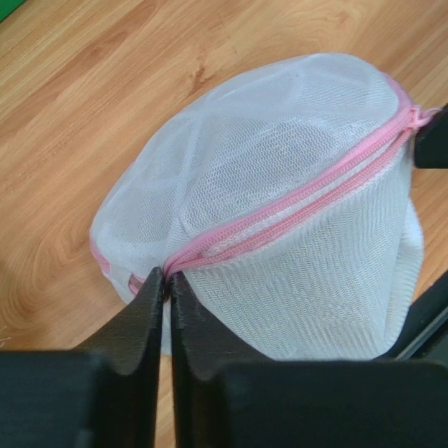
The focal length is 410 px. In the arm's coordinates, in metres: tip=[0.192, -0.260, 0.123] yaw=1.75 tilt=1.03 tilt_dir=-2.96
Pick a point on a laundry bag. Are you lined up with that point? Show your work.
Laundry bag: pixel (256, 203)
Where the gripper would land if lowered vertically: (170, 283)
Error right in the picture ≈ 0.030 m
Error up in the picture ≈ 0.025 m
Picture right, in the arm's axes = (cos(yaw), sin(yaw)) = (cos(1.75), sin(1.75)) = (-0.178, 0.984)
Picture up, in the arm's axes = (-sin(yaw), cos(yaw)) = (-0.984, -0.178)
Move = error right * picture right + error up * picture up = 0.030 * (-0.178, 0.984) + 0.025 * (-0.984, -0.178) = (-0.030, 0.025) m
Goal = tip + move = (0.192, -0.260) + (-0.030, 0.025) = (0.162, -0.235) m
Distance to move = sqrt((-0.030)^2 + 0.025^2) = 0.039 m
Lined up (within 0.02 m)? 0.039 >= 0.02, so no
